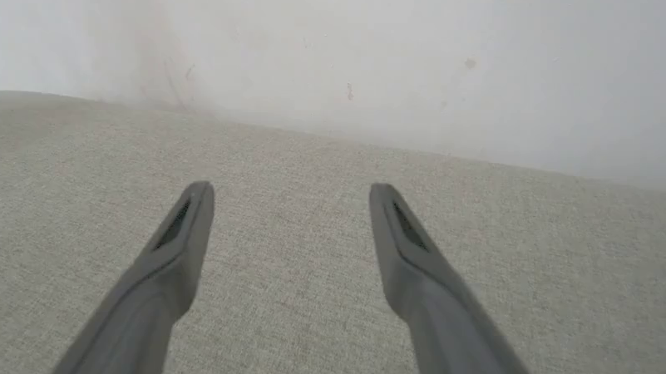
1. Estimate how far from the lens pixel (x=104, y=224) is. Give it in mm.
251 millimetres
2. Which is closer to the camera if you compare pixel (x=306, y=297) and pixel (x=324, y=152)?
pixel (x=306, y=297)
3. Can you tell if pixel (x=285, y=157) is closer to the camera than pixel (x=589, y=312)?
nope
4. Is pixel (x=486, y=191) less than 130 millimetres away from where the picture was taken?
nope
5. In the actual world, pixel (x=285, y=157) is how far from pixel (x=324, y=152)? Give it in mm.
37 millimetres
